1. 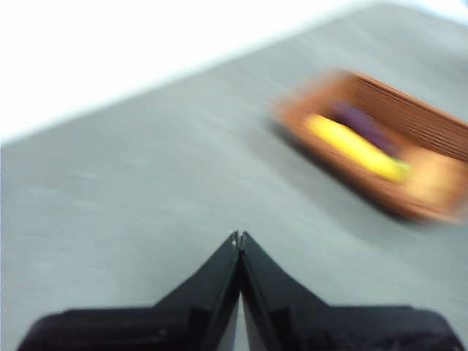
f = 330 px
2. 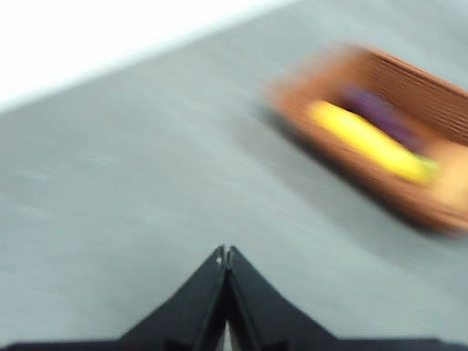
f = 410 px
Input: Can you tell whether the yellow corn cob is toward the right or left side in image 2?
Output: right
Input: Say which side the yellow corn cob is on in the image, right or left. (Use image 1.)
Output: right
